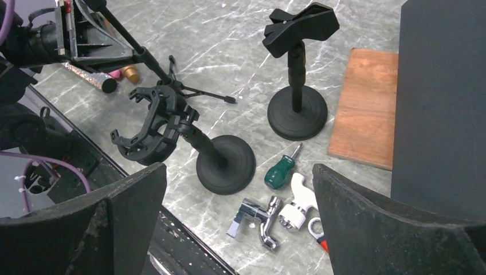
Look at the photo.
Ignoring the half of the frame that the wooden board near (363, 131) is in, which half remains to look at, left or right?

Left.

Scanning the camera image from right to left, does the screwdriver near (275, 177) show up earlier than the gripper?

Yes.

